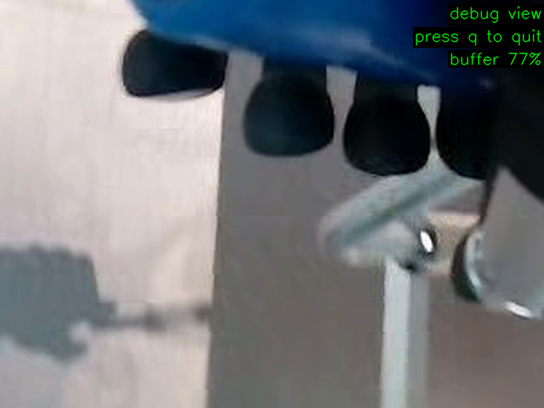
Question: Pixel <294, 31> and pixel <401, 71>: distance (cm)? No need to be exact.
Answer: 2 centimetres.

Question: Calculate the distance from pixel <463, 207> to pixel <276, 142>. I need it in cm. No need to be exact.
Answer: 19 centimetres.

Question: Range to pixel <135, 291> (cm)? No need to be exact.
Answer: 51 centimetres.

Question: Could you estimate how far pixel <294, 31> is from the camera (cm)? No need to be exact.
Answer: 7 centimetres.

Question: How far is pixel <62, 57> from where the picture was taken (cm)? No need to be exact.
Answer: 48 centimetres.

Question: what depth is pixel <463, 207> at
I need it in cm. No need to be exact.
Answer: 28 centimetres.

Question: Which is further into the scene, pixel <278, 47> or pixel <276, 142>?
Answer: Pixel <276, 142>.

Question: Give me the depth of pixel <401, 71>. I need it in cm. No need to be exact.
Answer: 8 centimetres.

